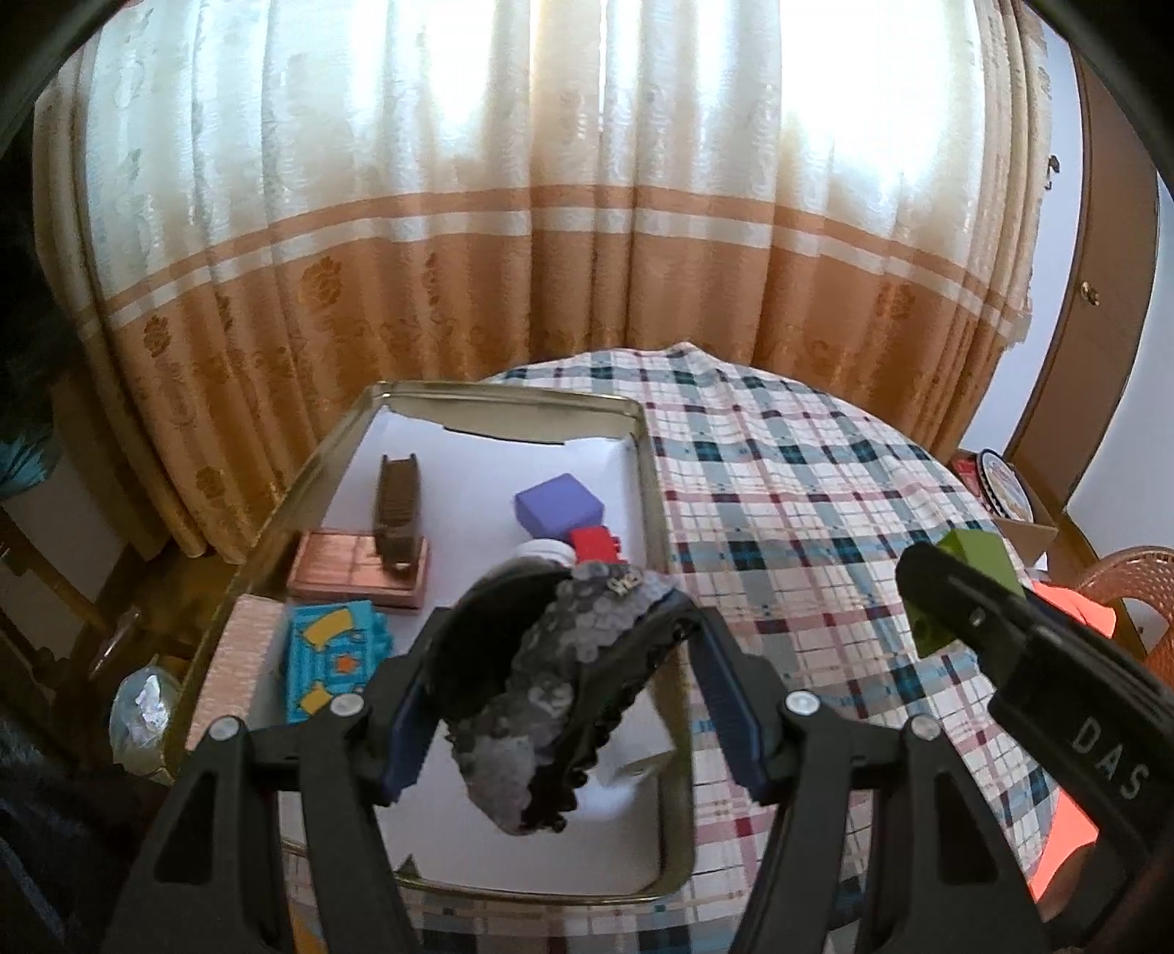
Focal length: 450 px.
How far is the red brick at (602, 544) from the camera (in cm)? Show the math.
Real size ≈ 2.2 cm
Endpoints: (574, 548), (618, 543)
Size in the image = √((618 − 574)² + (548 − 543)²) = 44 px
Depth = focal length × real size / size in the image = 450 × 2.2 / 44 = 22.5 cm
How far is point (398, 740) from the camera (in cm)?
7.0
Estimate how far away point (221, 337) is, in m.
0.57
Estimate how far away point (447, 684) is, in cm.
8.9
